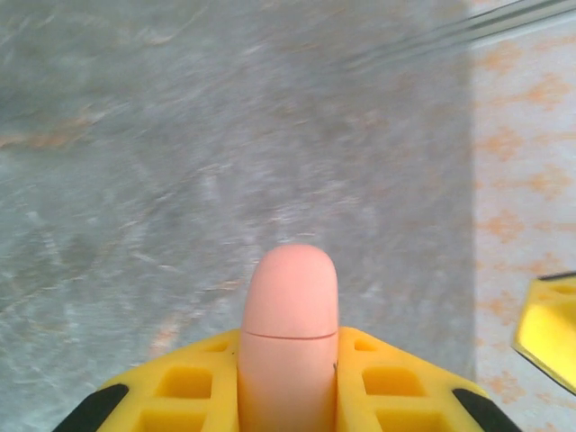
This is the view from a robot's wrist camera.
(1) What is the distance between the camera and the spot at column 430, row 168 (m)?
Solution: 0.430 meters
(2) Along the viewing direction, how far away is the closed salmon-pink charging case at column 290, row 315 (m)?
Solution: 0.067 meters
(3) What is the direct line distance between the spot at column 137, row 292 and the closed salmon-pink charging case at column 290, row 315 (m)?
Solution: 0.114 meters
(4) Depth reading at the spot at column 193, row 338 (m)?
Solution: 0.180 meters
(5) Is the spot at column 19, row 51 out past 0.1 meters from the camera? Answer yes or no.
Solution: Yes
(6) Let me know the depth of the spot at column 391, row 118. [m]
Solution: 0.347 meters
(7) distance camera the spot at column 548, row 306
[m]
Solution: 0.133 meters
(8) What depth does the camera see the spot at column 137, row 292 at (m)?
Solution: 0.158 meters
